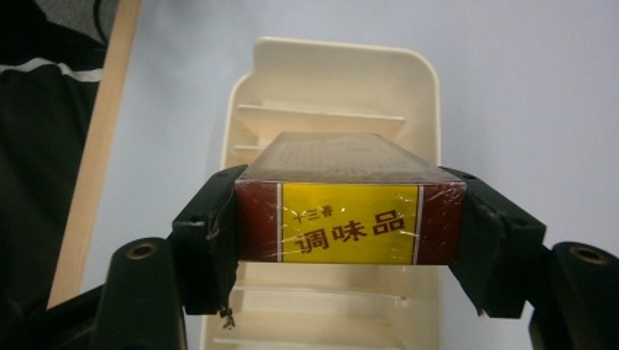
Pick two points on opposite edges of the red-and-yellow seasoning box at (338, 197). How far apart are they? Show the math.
True span ≈ 5.2 cm
Endpoints: (236, 196), (461, 200)
Span in the image = sqrt((461 - 236)^2 + (200 - 196)^2) = 225 px
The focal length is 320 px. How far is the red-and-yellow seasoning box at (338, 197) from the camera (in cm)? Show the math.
Distance = focal length * true span / span in the image = 320 * 5.2 / 225 = 7.4 cm
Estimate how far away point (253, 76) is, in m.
0.243
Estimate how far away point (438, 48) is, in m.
0.318
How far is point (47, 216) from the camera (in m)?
0.295
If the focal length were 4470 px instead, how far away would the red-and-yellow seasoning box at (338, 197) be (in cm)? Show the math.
Distance = focal length * true span / span in the image = 4470 * 5.2 / 225 = 103.3 cm
